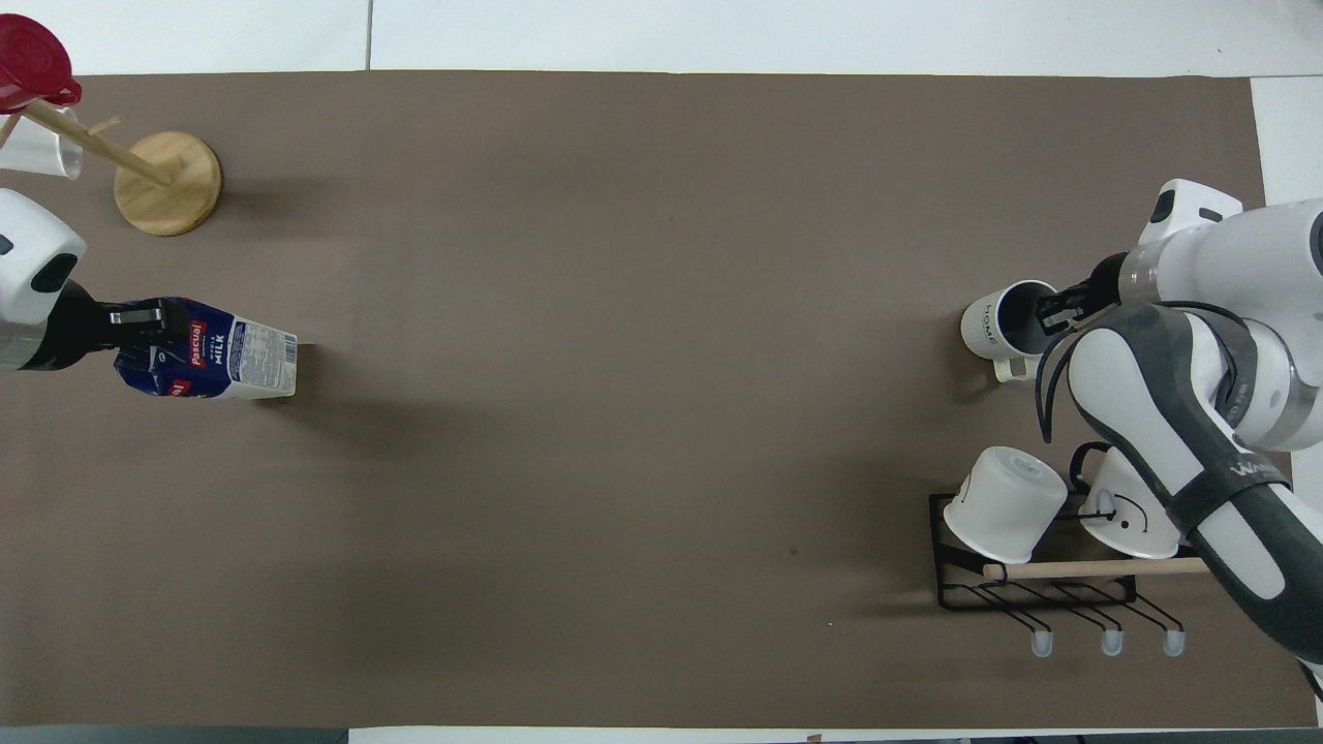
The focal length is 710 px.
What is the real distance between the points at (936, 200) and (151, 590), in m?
1.048
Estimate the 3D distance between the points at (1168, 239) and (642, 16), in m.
0.655
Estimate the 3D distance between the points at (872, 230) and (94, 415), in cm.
97.0
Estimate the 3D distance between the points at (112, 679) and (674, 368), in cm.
74.0
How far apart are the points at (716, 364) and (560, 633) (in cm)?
36.6
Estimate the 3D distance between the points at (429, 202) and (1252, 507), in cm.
84.1
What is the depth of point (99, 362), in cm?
85.7
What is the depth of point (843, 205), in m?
0.880
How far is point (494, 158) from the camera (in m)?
0.887
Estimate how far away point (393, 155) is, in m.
0.886
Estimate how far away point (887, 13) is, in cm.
91.5
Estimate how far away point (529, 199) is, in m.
0.880
